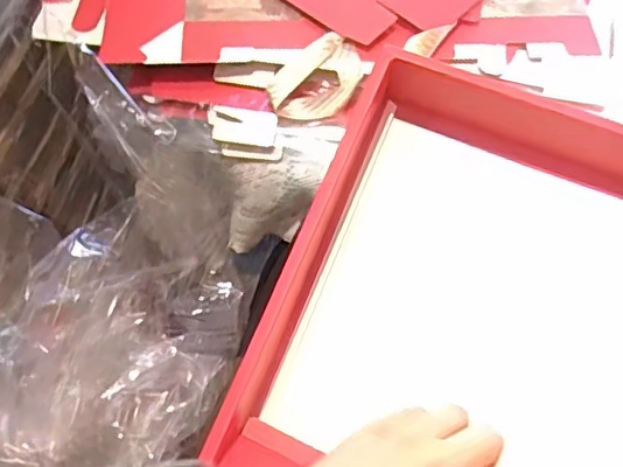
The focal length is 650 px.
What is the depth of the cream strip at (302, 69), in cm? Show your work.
Endpoints: (278, 116), (350, 44)
Real span ≈ 8.2 cm
Apparent span = √((350 - 278)² + (116 - 44)²) = 102 px
Depth = focal length · real span / apparent span = 650 · 8.2 / 102 = 52.3 cm
